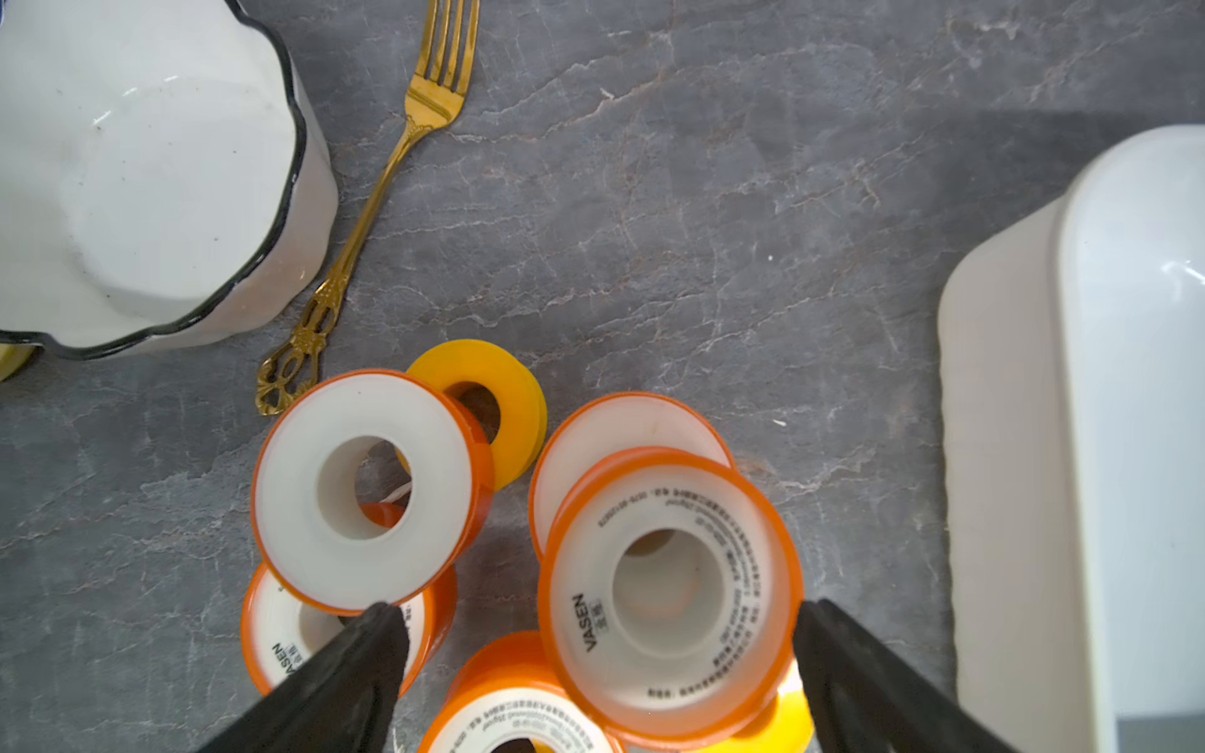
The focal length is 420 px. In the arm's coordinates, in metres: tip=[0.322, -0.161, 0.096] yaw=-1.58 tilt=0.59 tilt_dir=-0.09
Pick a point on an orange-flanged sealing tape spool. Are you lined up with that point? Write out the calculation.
Orange-flanged sealing tape spool: pixel (345, 563)
Spot straight below the gripper: (595, 587)
Offset right in the image ≈ -0.076 m
Offset up in the image ≈ 0.002 m
Image right, in the arm's axes = (cos(yaw), sin(yaw)) = (cos(-1.58), sin(-1.58)) = (-0.009, -1.000)
Image up, in the arm's axes = (-sin(yaw), cos(yaw)) = (1.000, -0.009)
Move = offset right * image right + offset up * image up = -0.076 * (-0.009, -1.000) + 0.002 * (1.000, -0.009) = (0.003, 0.076) m
Goal = tip + move = (0.322, -0.161) + (0.003, 0.076) = (0.325, -0.085) m
Distance to move = sqrt(0.003^2 + 0.076^2) = 0.076 m
Lined up (within 0.02 m)? 0.076 >= 0.02, so no
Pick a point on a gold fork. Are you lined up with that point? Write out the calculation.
Gold fork: pixel (437, 92)
Spot straight below the gripper: (595, 587)
Offset right in the image ≈ -0.070 m
Offset up in the image ≈ 0.188 m
Image right, in the arm's axes = (cos(yaw), sin(yaw)) = (cos(-1.58), sin(-1.58)) = (-0.009, -1.000)
Image up, in the arm's axes = (-sin(yaw), cos(yaw)) = (1.000, -0.009)
Move = offset right * image right + offset up * image up = -0.070 * (-0.009, -1.000) + 0.188 * (1.000, -0.009) = (0.189, 0.068) m
Goal = tip + move = (0.322, -0.161) + (0.189, 0.068) = (0.511, -0.093) m
Distance to move = sqrt(0.189^2 + 0.068^2) = 0.201 m
Lined up (within 0.02 m)? 0.201 >= 0.02, so no
